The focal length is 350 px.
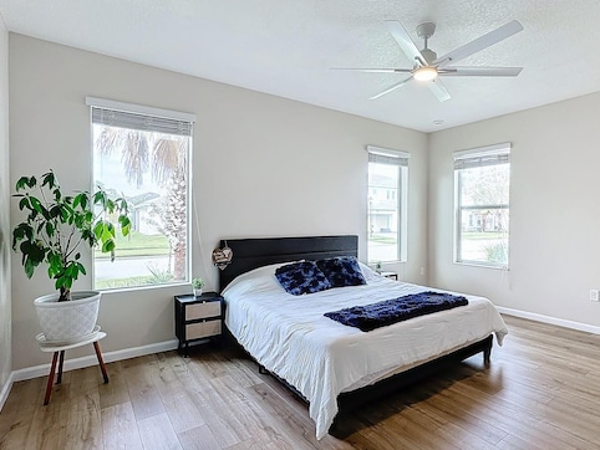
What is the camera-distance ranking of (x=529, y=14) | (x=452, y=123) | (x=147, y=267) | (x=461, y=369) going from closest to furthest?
(x=529, y=14) → (x=461, y=369) → (x=147, y=267) → (x=452, y=123)

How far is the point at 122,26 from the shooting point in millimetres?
2908

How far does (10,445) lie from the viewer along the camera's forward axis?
226cm

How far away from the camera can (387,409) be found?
2450 millimetres

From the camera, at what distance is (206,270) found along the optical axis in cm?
389

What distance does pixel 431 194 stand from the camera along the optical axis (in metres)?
5.68

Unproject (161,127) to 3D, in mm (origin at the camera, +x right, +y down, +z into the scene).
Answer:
(-1342, -968, 3660)

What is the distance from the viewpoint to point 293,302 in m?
3.19

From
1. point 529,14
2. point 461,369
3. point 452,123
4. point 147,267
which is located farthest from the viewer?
point 452,123

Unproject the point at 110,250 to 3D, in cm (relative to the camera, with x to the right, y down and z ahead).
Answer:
(-153, 21, 311)

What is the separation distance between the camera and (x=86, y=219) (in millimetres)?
2927

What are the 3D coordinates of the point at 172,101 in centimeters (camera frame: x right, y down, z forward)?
(-126, -125, 372)

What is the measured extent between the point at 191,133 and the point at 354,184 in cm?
225

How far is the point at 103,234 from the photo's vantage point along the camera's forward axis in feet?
9.95

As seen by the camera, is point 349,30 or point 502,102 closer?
point 349,30

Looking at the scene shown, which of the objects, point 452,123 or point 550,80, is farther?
point 452,123

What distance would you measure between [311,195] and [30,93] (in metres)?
2.85

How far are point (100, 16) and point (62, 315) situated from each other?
2204 millimetres

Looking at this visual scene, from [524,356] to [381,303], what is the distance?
1593mm

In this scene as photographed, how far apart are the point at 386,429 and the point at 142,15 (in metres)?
3.35

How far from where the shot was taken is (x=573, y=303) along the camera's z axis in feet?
12.9

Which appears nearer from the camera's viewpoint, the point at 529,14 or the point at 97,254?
the point at 529,14

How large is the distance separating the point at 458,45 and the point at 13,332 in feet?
14.1
